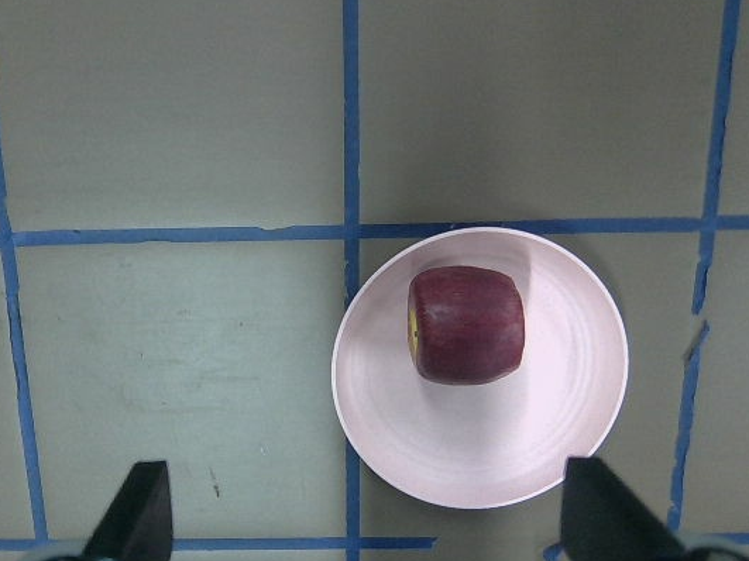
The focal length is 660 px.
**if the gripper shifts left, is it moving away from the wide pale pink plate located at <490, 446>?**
Yes.

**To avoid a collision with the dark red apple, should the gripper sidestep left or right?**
Left.

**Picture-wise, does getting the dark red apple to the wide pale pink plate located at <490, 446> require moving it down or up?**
Down.

